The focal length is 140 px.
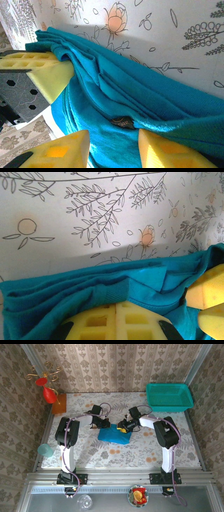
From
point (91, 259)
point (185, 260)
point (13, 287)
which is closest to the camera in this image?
point (13, 287)

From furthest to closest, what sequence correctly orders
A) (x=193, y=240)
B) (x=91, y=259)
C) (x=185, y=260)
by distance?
(x=193, y=240) → (x=185, y=260) → (x=91, y=259)

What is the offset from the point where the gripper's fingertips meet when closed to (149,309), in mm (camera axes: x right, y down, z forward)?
(26, 7, 12)

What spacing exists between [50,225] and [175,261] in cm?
10.6

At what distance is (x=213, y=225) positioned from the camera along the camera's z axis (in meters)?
0.199

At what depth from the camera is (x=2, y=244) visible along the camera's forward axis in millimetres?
64

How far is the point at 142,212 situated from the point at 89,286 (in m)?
0.074

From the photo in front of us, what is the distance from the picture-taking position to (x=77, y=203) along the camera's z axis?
82 mm

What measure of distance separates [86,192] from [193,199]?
0.439 feet

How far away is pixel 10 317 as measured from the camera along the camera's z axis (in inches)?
2.58

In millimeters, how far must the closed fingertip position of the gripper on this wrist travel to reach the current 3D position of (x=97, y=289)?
24

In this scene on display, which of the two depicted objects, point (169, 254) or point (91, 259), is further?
point (169, 254)

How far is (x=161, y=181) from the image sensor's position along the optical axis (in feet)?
0.401

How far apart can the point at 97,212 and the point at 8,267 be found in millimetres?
59

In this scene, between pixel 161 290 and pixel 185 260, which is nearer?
pixel 161 290

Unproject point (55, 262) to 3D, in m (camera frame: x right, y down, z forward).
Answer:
(-0.034, 0.003, 0.079)

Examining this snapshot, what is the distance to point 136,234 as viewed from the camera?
0.113 meters

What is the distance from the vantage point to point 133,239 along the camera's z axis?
11.1 cm

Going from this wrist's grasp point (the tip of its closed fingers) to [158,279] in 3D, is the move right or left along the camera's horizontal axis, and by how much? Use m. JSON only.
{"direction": "right", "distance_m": 0.035}

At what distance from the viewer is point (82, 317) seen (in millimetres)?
68

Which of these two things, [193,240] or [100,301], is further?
[193,240]

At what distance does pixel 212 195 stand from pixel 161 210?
11.6 centimetres

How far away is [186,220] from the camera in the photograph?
0.507 feet

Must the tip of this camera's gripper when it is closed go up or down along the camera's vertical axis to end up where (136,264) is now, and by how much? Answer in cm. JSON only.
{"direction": "up", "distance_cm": 2.8}

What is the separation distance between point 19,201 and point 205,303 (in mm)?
175

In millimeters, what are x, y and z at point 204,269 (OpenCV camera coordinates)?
(93, 13, 137)

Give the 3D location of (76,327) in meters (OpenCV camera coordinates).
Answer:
(-0.016, 0.031, 0.059)
